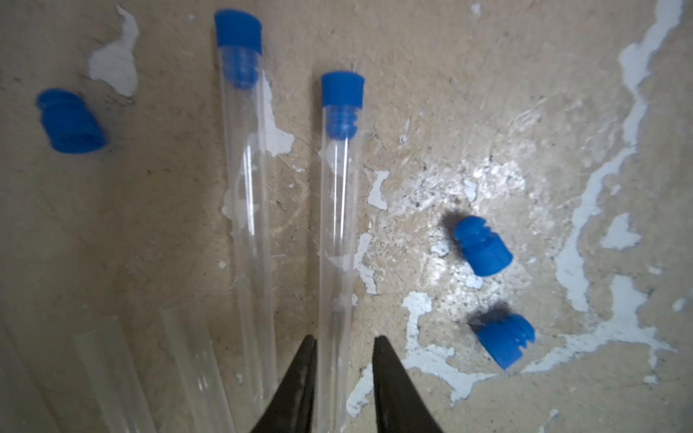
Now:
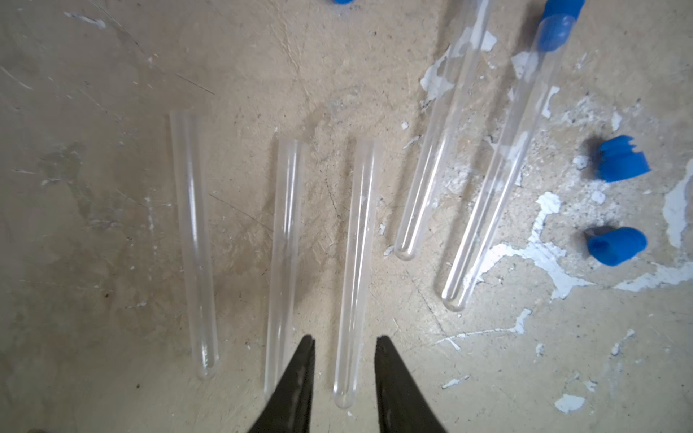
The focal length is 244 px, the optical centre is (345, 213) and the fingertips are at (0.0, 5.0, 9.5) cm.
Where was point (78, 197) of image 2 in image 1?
out of view
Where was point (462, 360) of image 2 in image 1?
out of view
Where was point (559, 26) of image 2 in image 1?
[343, 116]
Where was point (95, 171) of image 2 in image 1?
out of view
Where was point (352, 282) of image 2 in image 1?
out of view
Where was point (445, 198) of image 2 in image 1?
[296, 329]
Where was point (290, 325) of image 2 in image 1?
out of view
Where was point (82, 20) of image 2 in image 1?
out of view
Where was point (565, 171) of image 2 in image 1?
[425, 264]
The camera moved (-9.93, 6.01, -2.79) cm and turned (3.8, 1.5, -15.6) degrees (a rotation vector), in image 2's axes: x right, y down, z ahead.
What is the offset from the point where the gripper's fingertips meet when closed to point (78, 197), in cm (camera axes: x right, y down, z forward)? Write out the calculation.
Match in image 1: out of view, so can't triangulate
Estimated depth ≈ 15.1 cm
Right of the camera ≈ -16.7 cm
Down from the camera ≈ -1.0 cm
Offset = (right, down, depth) − fingertips = (-16.7, -1.0, 15.1) − (0.0, 5.0, 9.5) = (-16.7, -6.0, 5.6) cm
Would closing now pinch that exact spot? no
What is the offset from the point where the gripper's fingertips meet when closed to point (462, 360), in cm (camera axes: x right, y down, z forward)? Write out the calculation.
Match in image 1: out of view, so can't triangulate
Estimated depth ≈ 15.1 cm
Right of the camera ≈ 7.3 cm
Down from the camera ≈ 8.5 cm
Offset = (right, down, depth) − fingertips = (7.3, 8.5, 15.1) − (0.0, 5.0, 9.5) = (7.3, 3.5, 5.6) cm
Would closing now pinch that exact spot? no
